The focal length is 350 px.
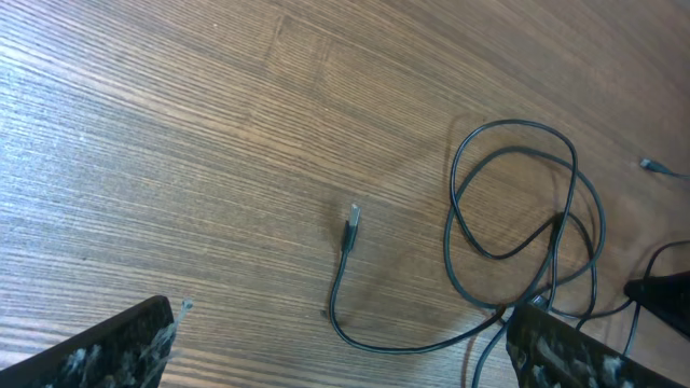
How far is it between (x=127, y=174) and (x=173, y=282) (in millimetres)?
67

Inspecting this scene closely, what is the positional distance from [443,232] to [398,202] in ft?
0.156

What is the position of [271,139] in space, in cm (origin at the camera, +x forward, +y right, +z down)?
(23.0, -4.9, -3.6)

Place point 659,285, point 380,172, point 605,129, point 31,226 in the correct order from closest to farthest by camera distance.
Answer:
point 31,226
point 380,172
point 659,285
point 605,129

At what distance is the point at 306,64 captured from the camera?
0.244m

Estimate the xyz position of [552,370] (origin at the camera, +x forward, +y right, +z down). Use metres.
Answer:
(0.078, 0.047, 0.039)

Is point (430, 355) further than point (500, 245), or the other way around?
point (500, 245)

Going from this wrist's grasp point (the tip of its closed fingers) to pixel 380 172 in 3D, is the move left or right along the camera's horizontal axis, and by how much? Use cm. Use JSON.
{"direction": "right", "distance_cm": 2.7}

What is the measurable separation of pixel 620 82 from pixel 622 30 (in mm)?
65

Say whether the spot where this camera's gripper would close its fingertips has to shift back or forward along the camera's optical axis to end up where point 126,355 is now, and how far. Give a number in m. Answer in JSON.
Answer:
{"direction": "back", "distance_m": 0.020}

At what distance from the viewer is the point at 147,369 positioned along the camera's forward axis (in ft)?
0.273

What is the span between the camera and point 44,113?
0.183 meters

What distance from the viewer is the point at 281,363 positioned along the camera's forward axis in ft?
0.725

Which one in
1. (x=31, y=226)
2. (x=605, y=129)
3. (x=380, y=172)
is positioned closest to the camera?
(x=31, y=226)

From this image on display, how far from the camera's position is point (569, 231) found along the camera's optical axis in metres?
0.339

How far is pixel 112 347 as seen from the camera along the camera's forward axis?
71 mm

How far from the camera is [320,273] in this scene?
23.6cm

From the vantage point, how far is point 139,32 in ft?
0.669

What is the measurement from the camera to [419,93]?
0.281 meters

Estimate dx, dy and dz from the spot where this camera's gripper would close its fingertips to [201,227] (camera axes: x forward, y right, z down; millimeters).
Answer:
(113, -85, -14)

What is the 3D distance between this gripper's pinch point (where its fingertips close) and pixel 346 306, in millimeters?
153

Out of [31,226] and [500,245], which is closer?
[31,226]

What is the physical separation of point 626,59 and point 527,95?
181 millimetres

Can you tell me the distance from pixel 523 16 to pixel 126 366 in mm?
404

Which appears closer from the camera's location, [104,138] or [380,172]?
[104,138]

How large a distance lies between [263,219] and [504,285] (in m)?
0.213

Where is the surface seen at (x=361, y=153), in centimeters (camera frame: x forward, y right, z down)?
(25.6, 1.2, -3.0)
